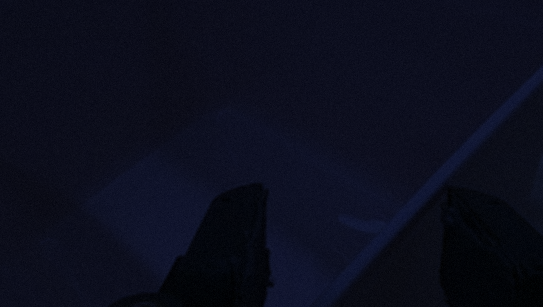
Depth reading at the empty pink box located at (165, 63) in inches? Approximately 11.8 inches.
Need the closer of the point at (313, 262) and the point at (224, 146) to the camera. The point at (313, 262).
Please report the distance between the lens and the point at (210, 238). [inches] Approximately 3.1 inches.
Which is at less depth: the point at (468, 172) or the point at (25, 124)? The point at (468, 172).
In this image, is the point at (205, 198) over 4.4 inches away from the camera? Yes.
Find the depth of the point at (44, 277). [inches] Approximately 10.3 inches.
